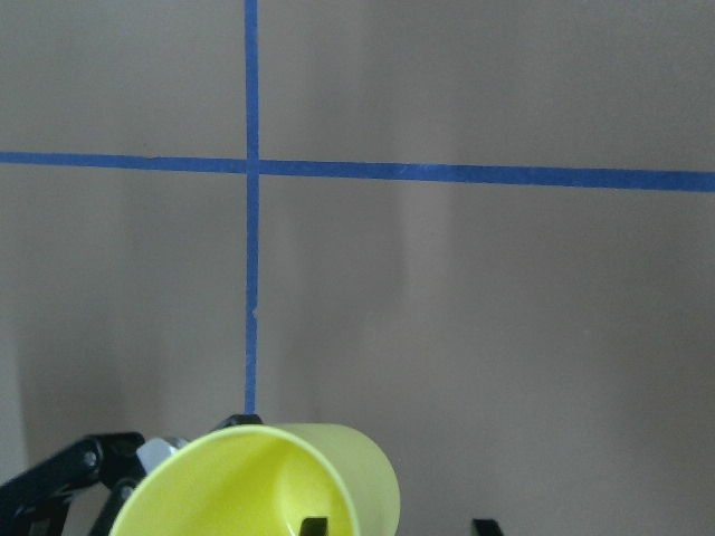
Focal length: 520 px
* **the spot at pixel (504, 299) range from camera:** 0.305 m
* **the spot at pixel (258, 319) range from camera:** 0.377 m
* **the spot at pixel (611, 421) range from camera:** 0.291 m
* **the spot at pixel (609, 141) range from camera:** 0.272 m
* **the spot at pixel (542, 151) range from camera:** 0.285 m
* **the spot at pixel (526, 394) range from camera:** 0.308 m
